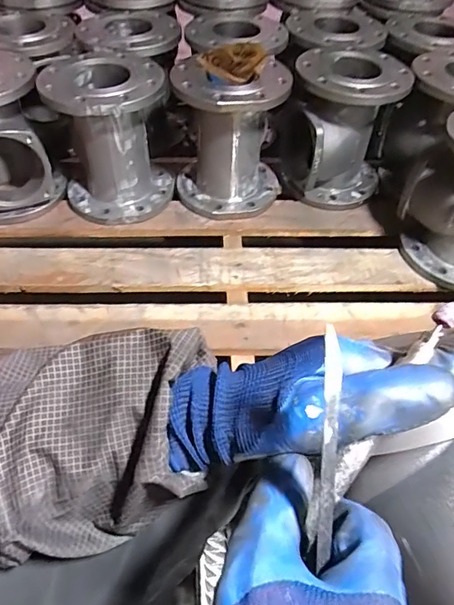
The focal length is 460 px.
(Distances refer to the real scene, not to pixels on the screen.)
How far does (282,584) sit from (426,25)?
1.128 m

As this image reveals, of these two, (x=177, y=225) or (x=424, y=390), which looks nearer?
(x=424, y=390)

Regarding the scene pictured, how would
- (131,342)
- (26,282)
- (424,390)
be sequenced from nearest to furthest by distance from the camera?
(424,390)
(131,342)
(26,282)

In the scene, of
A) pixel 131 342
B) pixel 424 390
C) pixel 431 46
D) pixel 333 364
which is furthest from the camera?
pixel 431 46

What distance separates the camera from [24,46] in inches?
34.92

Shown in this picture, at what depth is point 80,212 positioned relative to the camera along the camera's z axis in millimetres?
922

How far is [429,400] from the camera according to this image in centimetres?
21.0

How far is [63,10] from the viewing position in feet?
3.363

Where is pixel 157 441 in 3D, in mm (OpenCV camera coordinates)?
(-35, 71, 233)

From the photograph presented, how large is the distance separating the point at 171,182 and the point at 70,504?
823mm

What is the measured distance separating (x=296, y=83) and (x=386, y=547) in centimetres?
80.5

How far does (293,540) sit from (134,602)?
0.175m

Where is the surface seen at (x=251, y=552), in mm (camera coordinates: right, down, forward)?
(10, 106, 193)

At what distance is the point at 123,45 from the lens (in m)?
0.889

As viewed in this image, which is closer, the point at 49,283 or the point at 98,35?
the point at 49,283

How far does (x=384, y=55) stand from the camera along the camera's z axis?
88.1cm

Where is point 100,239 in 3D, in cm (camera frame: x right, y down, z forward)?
(-25.7, -12.9, 93.5)

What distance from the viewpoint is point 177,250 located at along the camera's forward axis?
34.64 inches

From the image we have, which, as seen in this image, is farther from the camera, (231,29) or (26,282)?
(231,29)

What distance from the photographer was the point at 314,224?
93.9 centimetres

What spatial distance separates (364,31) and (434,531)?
995mm

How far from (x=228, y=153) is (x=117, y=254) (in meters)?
0.288

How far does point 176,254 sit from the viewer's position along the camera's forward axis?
873 mm
